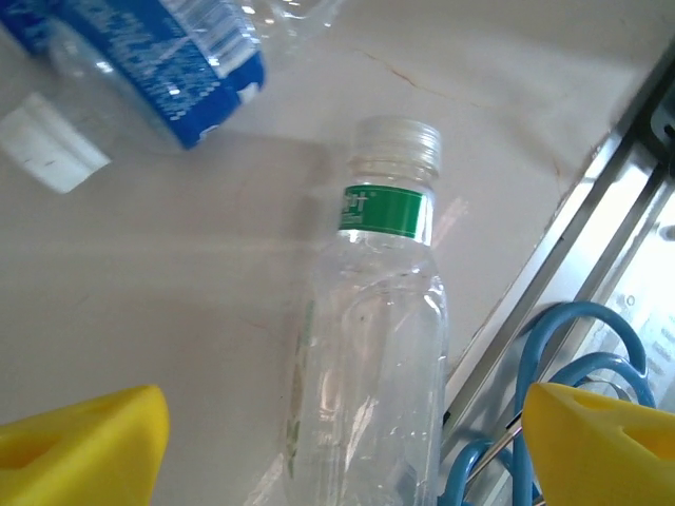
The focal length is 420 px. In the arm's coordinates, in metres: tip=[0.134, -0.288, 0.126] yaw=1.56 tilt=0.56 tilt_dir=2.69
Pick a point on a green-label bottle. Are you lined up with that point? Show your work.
Green-label bottle: at (369, 348)
Going straight down, the gripper lands at: (302, 357)
Gap right in the image ~ 0.024 m
Gap up in the image ~ 0.003 m
Image right, in the arm's axes = (cos(yaw), sin(yaw)) = (cos(1.56), sin(1.56)) = (0.011, 1.000)
Image up, in the arm's axes = (-sin(yaw), cos(yaw)) = (-1.000, 0.011)
Move = gap right * image right + gap up * image up = 0.024 * (0.011, 1.000) + 0.003 * (-1.000, 0.011) = (-0.003, 0.024) m
New position = tip + move = (0.134, -0.288) + (-0.003, 0.024) = (0.131, -0.264) m
Distance to move = sqrt((-0.003)**2 + 0.024**2) = 0.024 m
Lined up (within 0.02 m)? 0.024 >= 0.02, so no
